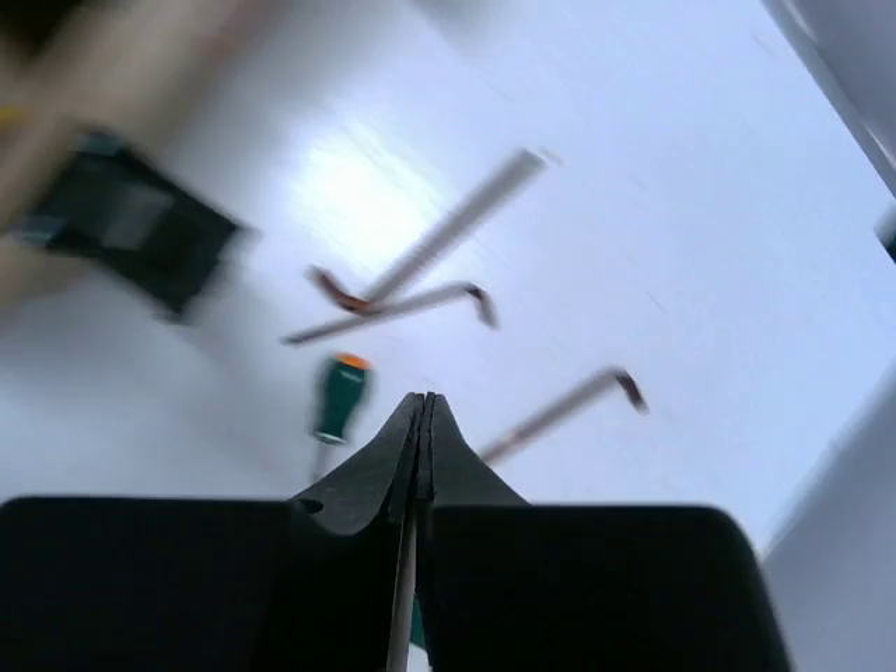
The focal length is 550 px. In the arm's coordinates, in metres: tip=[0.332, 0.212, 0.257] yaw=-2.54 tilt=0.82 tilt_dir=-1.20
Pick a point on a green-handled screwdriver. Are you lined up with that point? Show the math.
Green-handled screwdriver: pixel (346, 371)
Going straight down, the gripper lands at: (355, 334)
Offset right in the picture ≈ -0.009 m
Offset up in the picture ≈ -0.022 m
Picture right, in the arm's axes = (cos(yaw), sin(yaw)) = (cos(-2.54), sin(-2.54)) = (-0.824, -0.566)
Picture up, in the arm's axes = (-sin(yaw), cos(yaw)) = (0.566, -0.824)
Move = offset right × picture right + offset up × picture up = -0.009 × (-0.824, -0.566) + (-0.022) × (0.566, -0.824) = (-0.005, 0.023) m
Target = tip + move = (0.332, 0.212) + (-0.005, 0.023) = (0.327, 0.235) m
Distance to move = √((-0.005)² + 0.023²) = 0.024 m
Lined up (within 0.02 m)? 0.024 ≥ 0.02, so no
